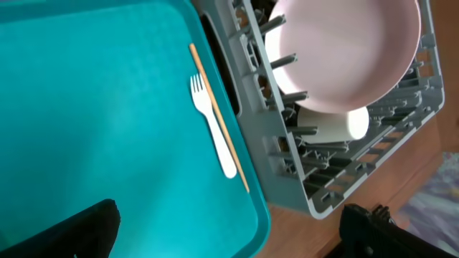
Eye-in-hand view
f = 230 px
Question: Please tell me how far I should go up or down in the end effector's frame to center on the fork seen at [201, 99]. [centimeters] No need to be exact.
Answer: Move the gripper 3 cm down.

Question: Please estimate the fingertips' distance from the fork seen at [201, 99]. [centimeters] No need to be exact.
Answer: 25 cm away.

